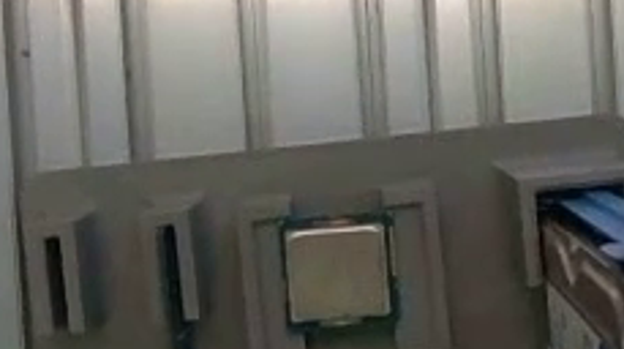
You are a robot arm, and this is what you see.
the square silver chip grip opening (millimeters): 33
